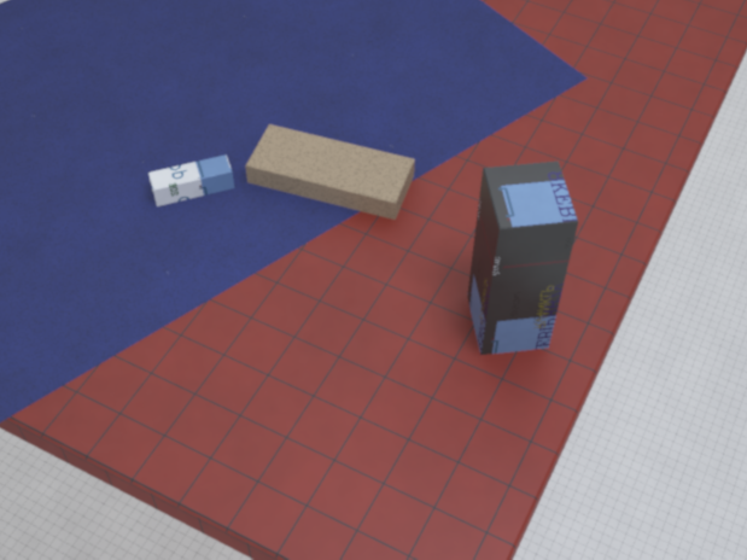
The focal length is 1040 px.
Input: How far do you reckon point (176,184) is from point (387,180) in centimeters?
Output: 17.5
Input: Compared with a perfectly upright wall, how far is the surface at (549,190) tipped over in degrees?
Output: 90
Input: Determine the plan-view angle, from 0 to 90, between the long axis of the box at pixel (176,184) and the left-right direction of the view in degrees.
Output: 19
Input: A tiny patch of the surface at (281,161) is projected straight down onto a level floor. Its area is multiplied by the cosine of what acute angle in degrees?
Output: 0
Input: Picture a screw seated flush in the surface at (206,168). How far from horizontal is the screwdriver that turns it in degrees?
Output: 90
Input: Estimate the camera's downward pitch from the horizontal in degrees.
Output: 52
